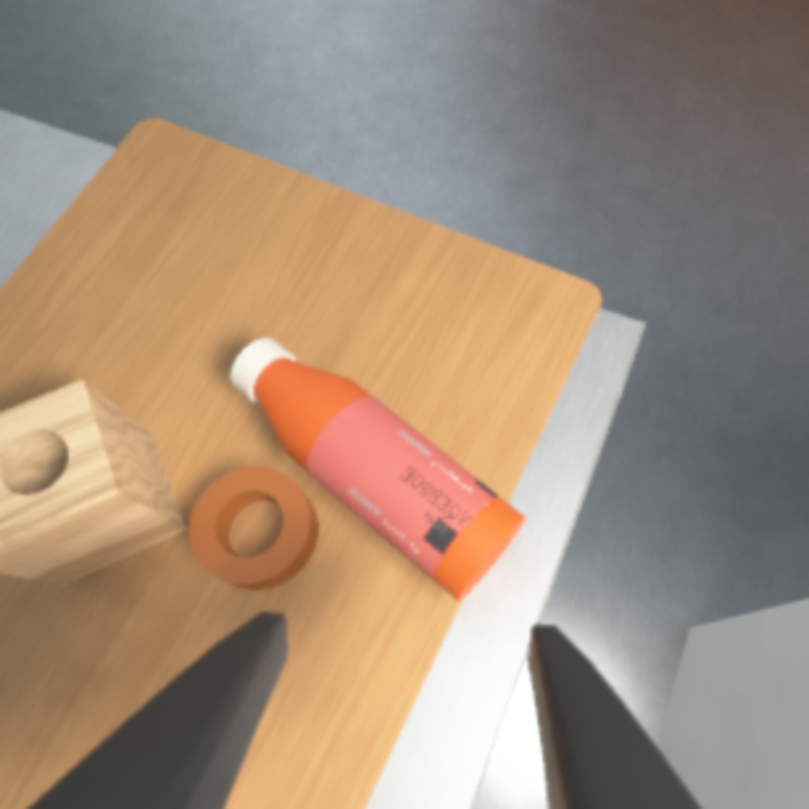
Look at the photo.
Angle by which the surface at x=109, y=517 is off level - 90 degrees
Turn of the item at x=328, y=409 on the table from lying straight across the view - 42 degrees
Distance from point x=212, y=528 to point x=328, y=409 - 8 centimeters
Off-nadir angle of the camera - 25 degrees
